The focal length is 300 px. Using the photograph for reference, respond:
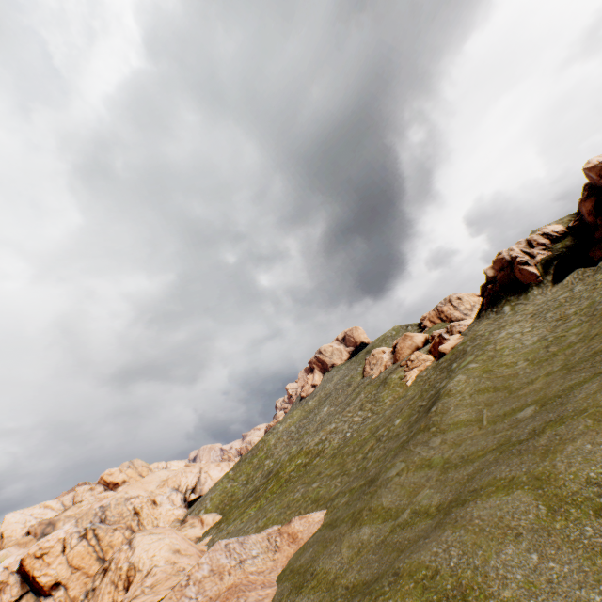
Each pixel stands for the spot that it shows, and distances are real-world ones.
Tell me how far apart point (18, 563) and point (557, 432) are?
89114 mm

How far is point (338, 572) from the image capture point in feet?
31.7

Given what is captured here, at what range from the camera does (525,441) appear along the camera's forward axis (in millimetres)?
8773

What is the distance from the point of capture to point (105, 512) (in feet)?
205

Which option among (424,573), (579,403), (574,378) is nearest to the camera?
(424,573)

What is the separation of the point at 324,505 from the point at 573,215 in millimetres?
39104

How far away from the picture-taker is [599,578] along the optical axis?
4.14m

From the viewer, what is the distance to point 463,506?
729cm

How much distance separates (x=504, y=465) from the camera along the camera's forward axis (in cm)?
810

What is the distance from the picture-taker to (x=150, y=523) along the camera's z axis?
6562 cm

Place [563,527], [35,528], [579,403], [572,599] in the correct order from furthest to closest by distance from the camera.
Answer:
[35,528], [579,403], [563,527], [572,599]

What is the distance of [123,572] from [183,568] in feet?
32.5

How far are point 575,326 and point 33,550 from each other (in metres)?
86.8

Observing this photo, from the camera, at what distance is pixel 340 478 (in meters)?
25.5

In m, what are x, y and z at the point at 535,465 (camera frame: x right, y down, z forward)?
(5.54, 3.88, 7.11)

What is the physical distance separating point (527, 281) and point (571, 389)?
83.6ft

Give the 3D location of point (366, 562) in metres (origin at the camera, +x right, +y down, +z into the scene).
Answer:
(1.98, 7.91, 9.12)

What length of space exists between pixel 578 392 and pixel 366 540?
8.64 meters

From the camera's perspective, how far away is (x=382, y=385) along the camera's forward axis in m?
57.8

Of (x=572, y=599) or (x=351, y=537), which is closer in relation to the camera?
(x=572, y=599)

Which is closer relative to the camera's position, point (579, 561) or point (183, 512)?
point (579, 561)

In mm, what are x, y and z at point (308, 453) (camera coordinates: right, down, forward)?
(1301, 24867, 48969)

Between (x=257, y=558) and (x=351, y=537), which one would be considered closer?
(x=351, y=537)
